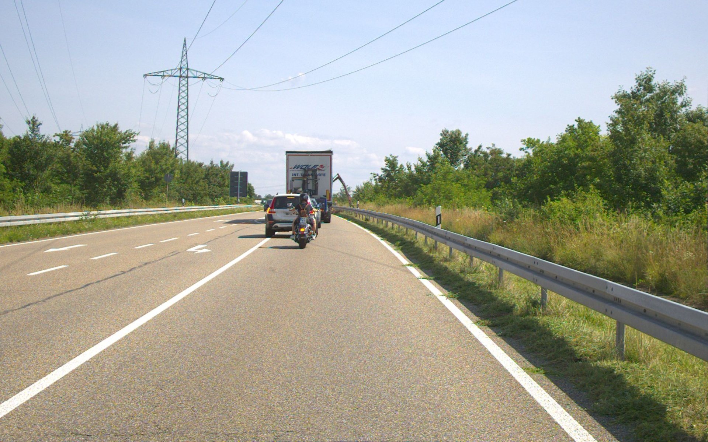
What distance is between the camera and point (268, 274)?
22917mm

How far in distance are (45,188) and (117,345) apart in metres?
61.4

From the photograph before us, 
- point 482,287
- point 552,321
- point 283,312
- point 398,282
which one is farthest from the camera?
point 398,282

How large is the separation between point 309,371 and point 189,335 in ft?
9.12

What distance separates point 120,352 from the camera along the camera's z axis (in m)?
11.6

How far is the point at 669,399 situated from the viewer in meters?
8.59

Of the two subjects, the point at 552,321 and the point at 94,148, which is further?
the point at 94,148

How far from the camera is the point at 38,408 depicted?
8755mm

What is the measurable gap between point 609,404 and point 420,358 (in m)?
2.90

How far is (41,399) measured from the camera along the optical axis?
9.10 m

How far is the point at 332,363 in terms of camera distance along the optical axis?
10986 mm

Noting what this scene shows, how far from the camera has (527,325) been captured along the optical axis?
528 inches

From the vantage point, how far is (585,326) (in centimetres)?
1319

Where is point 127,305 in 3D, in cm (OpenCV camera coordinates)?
(-292, 116, 1643)

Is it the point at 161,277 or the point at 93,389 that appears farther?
the point at 161,277

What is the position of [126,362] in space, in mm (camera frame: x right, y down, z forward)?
(-1948, 1259, 10918)

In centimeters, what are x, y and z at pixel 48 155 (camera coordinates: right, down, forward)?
(-1666, -335, 6945)

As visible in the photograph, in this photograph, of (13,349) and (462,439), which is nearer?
(462,439)

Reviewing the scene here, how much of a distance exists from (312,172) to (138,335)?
56.7 meters

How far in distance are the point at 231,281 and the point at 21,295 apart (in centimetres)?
419

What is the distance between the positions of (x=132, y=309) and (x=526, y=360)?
6270mm

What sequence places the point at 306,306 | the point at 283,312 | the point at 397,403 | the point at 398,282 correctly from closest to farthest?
1. the point at 397,403
2. the point at 283,312
3. the point at 306,306
4. the point at 398,282

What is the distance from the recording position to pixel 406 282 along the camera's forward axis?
20.9 metres
